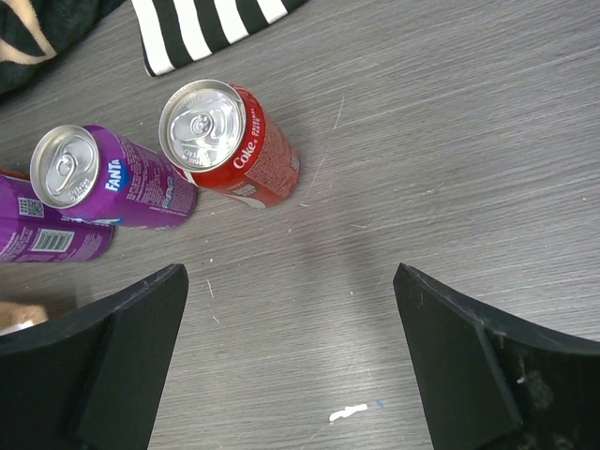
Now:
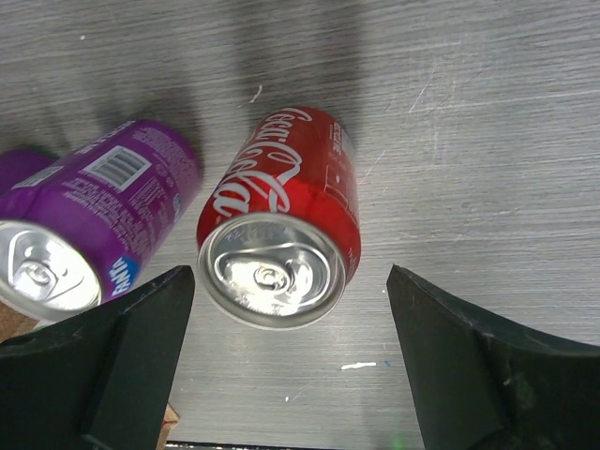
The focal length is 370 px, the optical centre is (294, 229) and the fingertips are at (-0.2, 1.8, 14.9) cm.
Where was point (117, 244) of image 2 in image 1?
[119, 151]
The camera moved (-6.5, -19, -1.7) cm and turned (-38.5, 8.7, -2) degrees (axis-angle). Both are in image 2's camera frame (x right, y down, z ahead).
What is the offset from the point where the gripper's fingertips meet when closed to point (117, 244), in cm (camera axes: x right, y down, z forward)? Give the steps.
Match in image 1: (119, 151)
Lens distortion: small
With the camera's turn undone = (119, 151) rotated by (38.5, -8.7, 2) degrees = (-82, -277)
Disparity in y = -277 - 244 = -521 px
Pixels from centre = -277 - 229 = -506 px
Depth = (focal length * move down - pixels from centre * move ahead) / disparity = (370 * (-19) - (-506) * (-1.7)) / (-521) = (-7030 - 860.2) / (-521) = -7890.2 / (-521) = 15.1 cm
Right of the camera = (x - centre x) * depth / focal length = (117 - 294) * 15.1 / 370 = -7.2 cm
Down from the camera = (y - centre y) * depth / focal length = (244 - 229) * 15.1 / 370 = 0.6 cm
Offset = (right, down, depth) - fingertips = (-7.2, 0.6, 15.1) - (-0.2, 1.8, 14.9) = (-7.0, -1.2, 0.2) cm
Between the fingers? no
